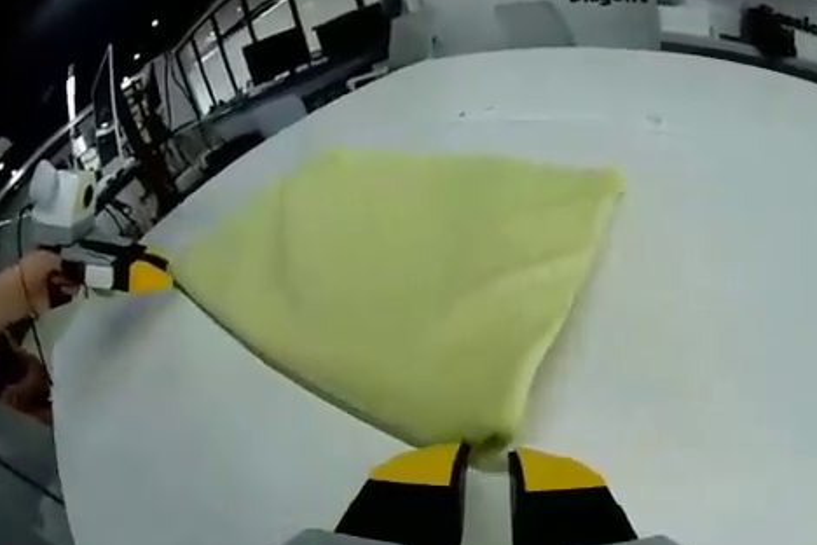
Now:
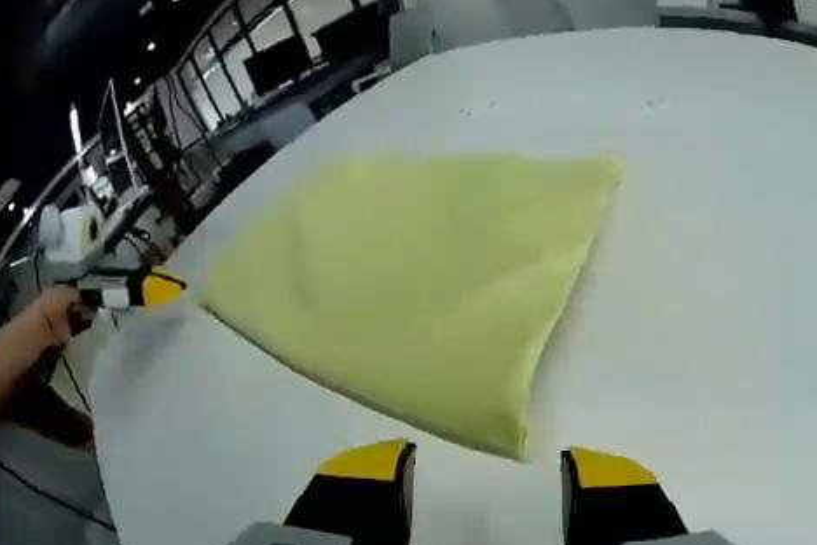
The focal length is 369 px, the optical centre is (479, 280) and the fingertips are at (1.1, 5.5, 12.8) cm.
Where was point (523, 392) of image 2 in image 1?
[521, 400]
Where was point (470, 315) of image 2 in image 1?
[462, 317]
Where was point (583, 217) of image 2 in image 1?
[584, 226]
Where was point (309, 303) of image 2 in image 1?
[292, 293]
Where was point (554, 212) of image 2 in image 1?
[553, 218]
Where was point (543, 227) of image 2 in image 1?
[543, 234]
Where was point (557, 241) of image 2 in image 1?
[557, 249]
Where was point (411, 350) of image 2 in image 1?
[395, 349]
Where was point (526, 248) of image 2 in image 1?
[524, 254]
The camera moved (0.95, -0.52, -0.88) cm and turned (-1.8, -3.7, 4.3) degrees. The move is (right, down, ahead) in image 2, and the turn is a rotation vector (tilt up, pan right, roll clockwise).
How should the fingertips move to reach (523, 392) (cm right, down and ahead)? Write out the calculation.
In image 1: (521, 400)
Lens distortion: small
Without the rotation = (521, 400) rotated by (1.8, 3.7, -4.3) degrees = (553, 384)
Shift in x = 553 - 523 = 30 px
Pixels from centre = 553 - 479 = 74 px
Depth = (focal length * move right - pixels from centre * move ahead) / shift = (369 * 0.95 - 74 * (-0.88)) / 30 = (350.55 - (-65.12)) / 30 = 415.67 / 30 = 13.9 cm
Right of the camera ≈ 1.7 cm
Down from the camera ≈ 4.4 cm
From the fingertips = (right, down, depth) - fingertips = (1.7, 4.4, 13.9) - (1.1, 5.5, 12.8) = (0.6, -1.1, 1.1) cm
If I closed now, would that point be between the fingertips? maybe
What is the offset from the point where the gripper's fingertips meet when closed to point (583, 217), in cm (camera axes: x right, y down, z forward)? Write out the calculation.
In image 1: (584, 226)
Lens distortion: small
Without the rotation = (584, 226) rotated by (1.8, 3.7, -4.3) degrees = (606, 204)
Shift in x = 606 - 583 = 23 px
Pixels from centre = 606 - 479 = 127 px
Depth = (focal length * move right - pixels from centre * move ahead) / shift = (369 * 0.95 - 127 * (-0.88)) / 23 = (350.55 - (-111.76)) / 23 = 462.31 / 23 = 20.1 cm
Right of the camera ≈ 5.9 cm
Down from the camera ≈ -3.6 cm
From the fingertips = (right, down, depth) - fingertips = (5.9, -3.6, 20.1) - (1.1, 5.5, 12.8) = (4.8, -9.1, 7.3) cm
If I closed now, would that point be between the fingertips? no
